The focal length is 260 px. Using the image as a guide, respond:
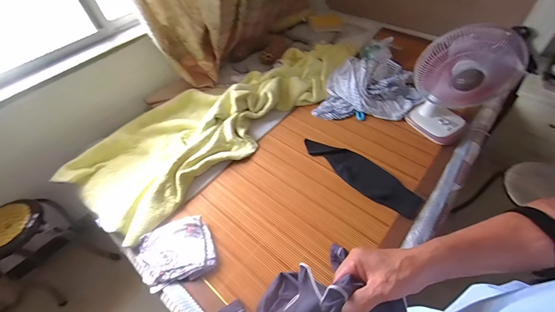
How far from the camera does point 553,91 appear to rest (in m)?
1.366

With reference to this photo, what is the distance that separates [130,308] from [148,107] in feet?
3.617

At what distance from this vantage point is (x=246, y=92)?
1366 mm

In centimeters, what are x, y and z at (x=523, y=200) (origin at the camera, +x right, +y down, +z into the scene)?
(97.2, 17.5, 104.1)

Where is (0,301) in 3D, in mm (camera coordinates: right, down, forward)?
(-1410, 743, 1344)

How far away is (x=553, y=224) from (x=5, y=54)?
1.844 meters

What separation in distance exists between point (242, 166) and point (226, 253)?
40.0 cm

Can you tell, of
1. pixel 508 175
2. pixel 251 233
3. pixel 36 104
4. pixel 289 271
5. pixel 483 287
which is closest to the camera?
pixel 483 287

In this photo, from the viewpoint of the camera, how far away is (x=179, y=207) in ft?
3.591

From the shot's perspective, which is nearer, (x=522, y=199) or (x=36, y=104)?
(x=522, y=199)

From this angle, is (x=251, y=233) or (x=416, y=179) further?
(x=416, y=179)

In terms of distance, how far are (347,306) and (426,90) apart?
3.461ft

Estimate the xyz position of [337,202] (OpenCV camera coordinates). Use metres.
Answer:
(0.242, 0.186, 1.060)

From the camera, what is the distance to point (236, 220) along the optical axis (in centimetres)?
104.8

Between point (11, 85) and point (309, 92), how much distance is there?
144.0 centimetres

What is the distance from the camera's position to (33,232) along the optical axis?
3.656ft

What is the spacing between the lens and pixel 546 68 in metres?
1.402

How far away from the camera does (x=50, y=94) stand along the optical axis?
133.9 centimetres

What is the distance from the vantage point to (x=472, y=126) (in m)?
1.277

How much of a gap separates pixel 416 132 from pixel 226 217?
99.4cm

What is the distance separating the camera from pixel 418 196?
1076 millimetres

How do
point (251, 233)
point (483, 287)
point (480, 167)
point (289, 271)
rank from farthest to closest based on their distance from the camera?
point (480, 167) → point (251, 233) → point (289, 271) → point (483, 287)

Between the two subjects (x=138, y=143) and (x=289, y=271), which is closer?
(x=289, y=271)
